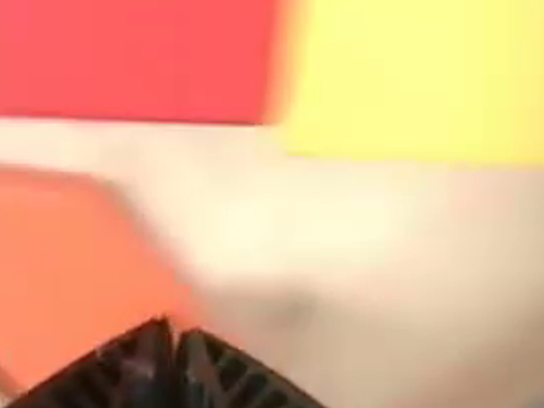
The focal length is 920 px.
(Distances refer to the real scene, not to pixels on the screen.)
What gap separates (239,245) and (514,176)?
42mm

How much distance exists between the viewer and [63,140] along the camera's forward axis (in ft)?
0.423

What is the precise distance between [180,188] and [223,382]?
31 mm

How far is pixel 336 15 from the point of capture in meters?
0.122

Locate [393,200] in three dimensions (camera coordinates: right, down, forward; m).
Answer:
(0.018, 0.000, 0.139)

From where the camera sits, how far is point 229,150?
13.3cm

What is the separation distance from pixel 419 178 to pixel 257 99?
2.9 cm

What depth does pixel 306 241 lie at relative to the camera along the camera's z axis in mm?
139

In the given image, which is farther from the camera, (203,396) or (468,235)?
(468,235)

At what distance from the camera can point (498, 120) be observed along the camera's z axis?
130 mm

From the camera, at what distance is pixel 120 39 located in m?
0.120

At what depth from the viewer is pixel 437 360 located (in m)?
0.148

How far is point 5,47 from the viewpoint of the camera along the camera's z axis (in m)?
0.118

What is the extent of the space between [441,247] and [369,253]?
0.011m

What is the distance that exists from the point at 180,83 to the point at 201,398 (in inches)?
1.64

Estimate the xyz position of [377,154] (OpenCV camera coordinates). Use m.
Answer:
(0.015, -0.007, 0.130)

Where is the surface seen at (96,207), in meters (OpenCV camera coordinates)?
(-0.025, 0.000, 0.131)

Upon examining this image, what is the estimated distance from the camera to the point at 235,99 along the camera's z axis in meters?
0.125
